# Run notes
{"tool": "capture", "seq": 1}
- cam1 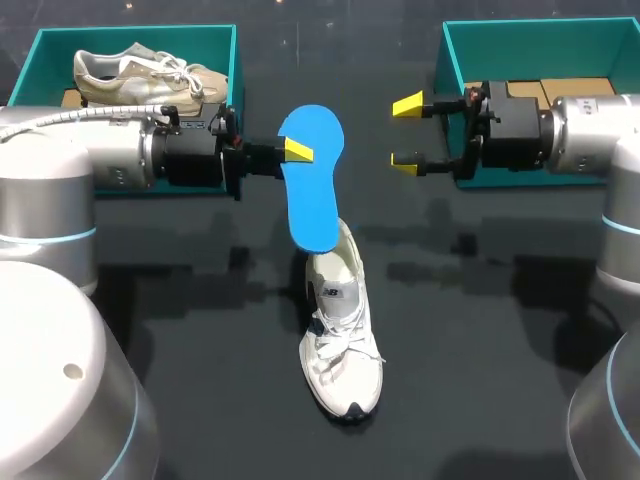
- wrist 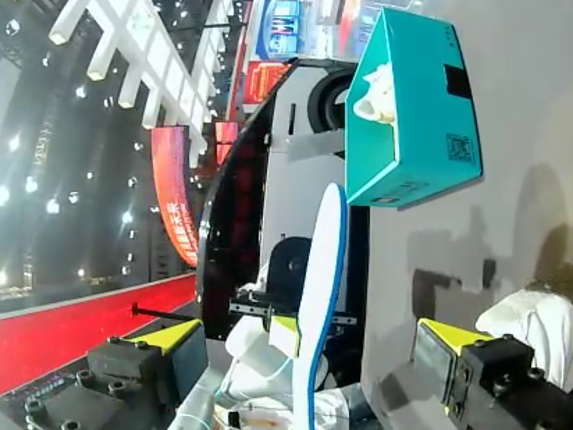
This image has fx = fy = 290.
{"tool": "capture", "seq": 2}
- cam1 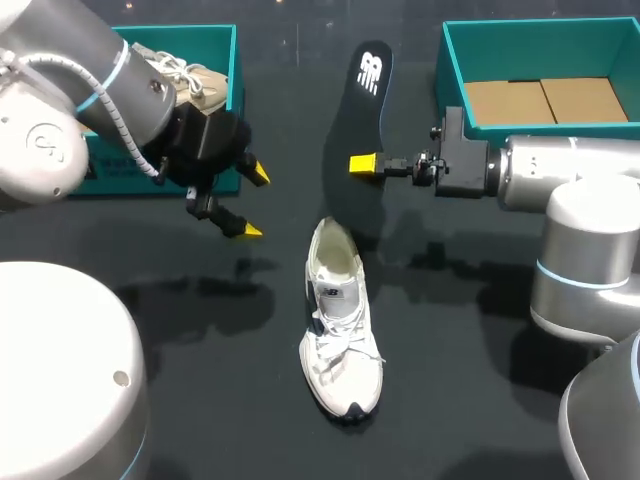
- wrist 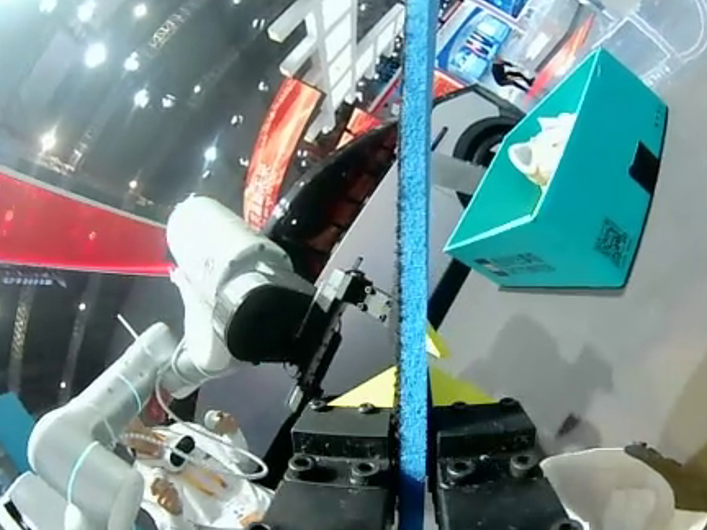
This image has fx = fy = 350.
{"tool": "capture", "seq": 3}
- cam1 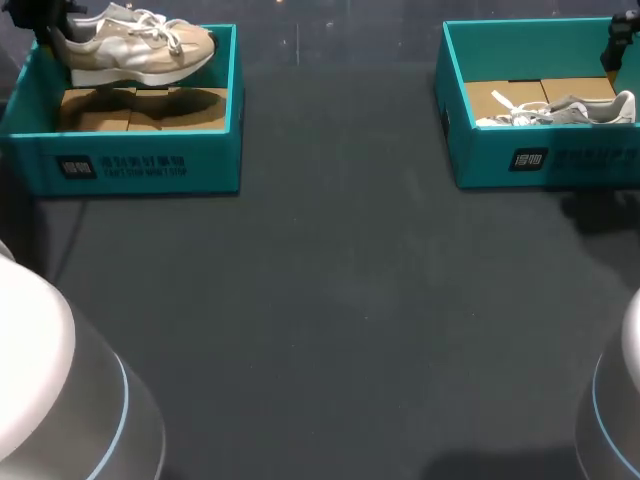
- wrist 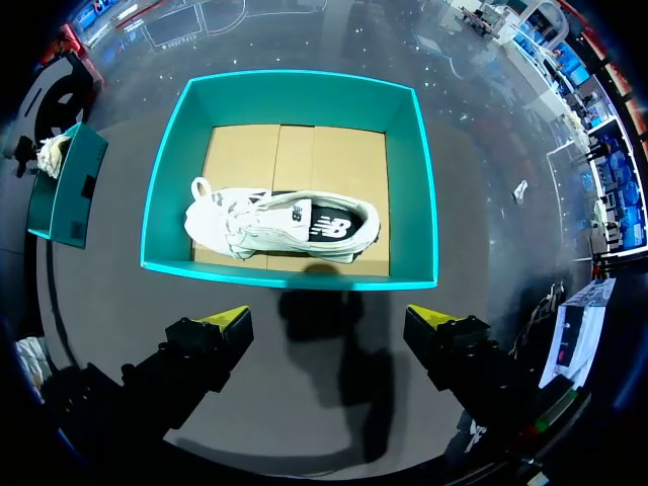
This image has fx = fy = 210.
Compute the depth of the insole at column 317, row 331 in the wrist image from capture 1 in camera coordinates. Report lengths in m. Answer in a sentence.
The camera is 0.17 meters from the insole at column 317, row 331 in the wrist image from capture 1.

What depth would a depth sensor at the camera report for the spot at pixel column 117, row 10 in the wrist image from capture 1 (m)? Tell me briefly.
Looks like 4.36 meters.

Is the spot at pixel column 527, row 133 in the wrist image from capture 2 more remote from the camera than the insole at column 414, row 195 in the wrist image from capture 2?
yes

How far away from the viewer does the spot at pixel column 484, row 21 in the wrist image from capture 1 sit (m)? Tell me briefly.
That's 0.30 meters.

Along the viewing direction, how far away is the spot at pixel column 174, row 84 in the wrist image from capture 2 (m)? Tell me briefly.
Its depth is about 4.65 meters.

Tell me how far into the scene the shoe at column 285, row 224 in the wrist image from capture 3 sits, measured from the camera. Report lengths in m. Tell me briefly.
Roughly 0.25 meters.

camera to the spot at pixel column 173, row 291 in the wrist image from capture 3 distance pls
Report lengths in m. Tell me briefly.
Somewhere near 0.31 meters.

